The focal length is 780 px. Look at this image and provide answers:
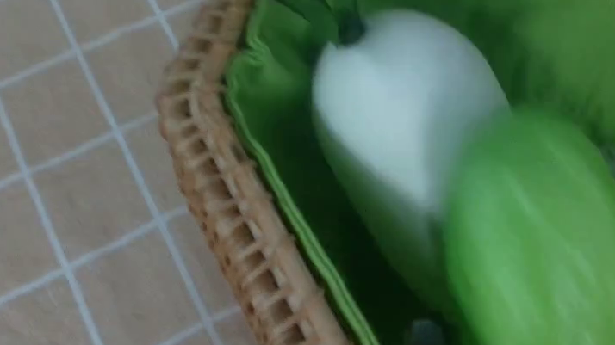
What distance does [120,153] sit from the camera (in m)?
0.354

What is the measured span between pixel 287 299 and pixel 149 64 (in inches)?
8.66

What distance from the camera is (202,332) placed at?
1.032 ft

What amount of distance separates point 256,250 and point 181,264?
14.9cm

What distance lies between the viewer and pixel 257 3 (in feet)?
0.712

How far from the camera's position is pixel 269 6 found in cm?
21.6

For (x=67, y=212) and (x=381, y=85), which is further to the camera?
(x=67, y=212)

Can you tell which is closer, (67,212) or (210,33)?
(210,33)

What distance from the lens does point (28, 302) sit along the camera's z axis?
32.8 centimetres

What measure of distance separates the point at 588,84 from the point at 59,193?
0.224m

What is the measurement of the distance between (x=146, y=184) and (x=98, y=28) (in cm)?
8.9

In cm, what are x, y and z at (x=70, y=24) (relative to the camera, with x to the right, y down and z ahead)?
(-11.3, -7.1, 38.8)

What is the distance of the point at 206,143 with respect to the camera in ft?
0.659

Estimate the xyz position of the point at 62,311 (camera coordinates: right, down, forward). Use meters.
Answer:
(-0.099, 0.056, 0.325)

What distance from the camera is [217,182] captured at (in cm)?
19.6

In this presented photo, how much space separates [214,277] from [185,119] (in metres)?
0.131

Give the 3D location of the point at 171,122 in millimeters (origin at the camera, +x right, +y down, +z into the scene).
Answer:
(-35, -13, 207)

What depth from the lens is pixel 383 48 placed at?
0.212 metres

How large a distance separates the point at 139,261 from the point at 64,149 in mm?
67

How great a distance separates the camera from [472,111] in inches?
8.16

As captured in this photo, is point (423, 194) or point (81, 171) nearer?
point (423, 194)
